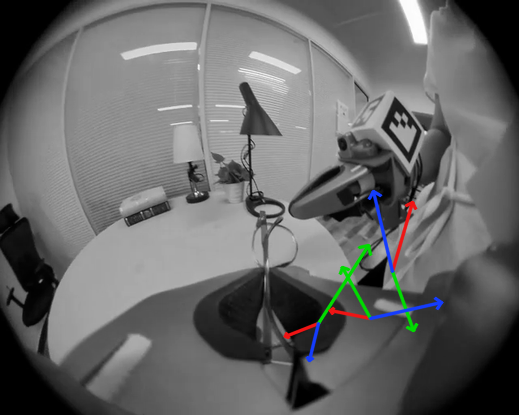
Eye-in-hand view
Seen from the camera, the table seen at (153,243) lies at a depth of 30.4 cm.
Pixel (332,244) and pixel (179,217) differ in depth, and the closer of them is pixel (332,244).
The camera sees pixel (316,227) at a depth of 38.0 cm.
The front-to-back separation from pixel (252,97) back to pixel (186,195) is 35.2 cm.
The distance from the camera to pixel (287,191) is 127.7 cm.
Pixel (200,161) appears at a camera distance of 78.2 cm.
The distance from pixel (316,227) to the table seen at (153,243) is 52.8 cm.
